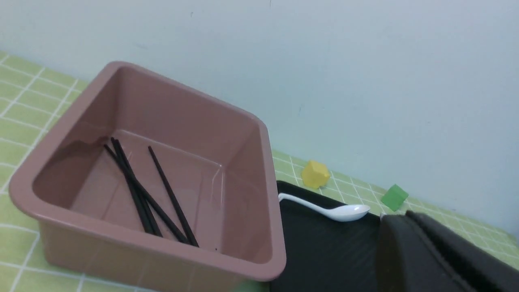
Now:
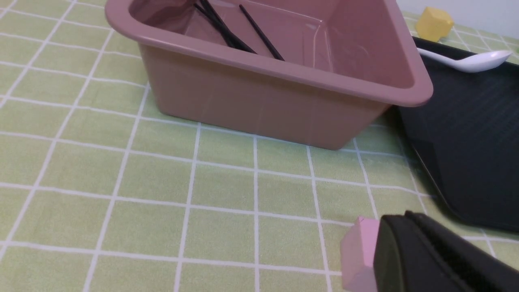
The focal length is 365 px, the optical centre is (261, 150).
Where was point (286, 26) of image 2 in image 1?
[188, 170]
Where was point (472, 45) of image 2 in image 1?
[345, 193]
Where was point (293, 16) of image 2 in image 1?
[196, 159]
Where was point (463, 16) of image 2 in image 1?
[340, 166]
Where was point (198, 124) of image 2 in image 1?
[82, 275]
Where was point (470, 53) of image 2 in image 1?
[340, 203]
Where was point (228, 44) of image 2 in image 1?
[129, 187]
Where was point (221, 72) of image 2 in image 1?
[108, 242]
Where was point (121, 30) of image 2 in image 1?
[21, 208]
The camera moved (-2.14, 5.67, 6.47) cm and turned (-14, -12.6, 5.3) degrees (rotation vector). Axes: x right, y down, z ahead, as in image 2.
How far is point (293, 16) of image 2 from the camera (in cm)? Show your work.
In image 1: (196, 159)
Lens distortion: small
With the camera's turn undone = (196, 159) rotated by (14, 12.6, -5.3) degrees = (274, 71)
Parallax in y = 71 - 16 = 55 px
Pixels from centre = 71 - 150 = -79 px
Depth = (focal length * move down - pixels from centre * move ahead) / parallax = (365 * 5.67 - (-79) * 6.47) / 55 = (2069.55 - (-511.13)) / 55 = 2580.68 / 55 = 46.9 cm
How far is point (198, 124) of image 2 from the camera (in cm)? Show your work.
In image 1: (82, 275)
Lens distortion: small
With the camera's turn undone = (82, 275) rotated by (14, 12.6, -5.3) degrees = (187, 186)
Parallax in y = 186 - 124 = 62 px
Pixels from centre = 186 - 150 = 36 px
Depth = (focal length * move down - pixels from centre * move ahead) / parallax = (365 * 5.67 - 36 * 6.47) / 62 = (2069.55 - 232.92) / 62 = 1836.63 / 62 = 29.6 cm
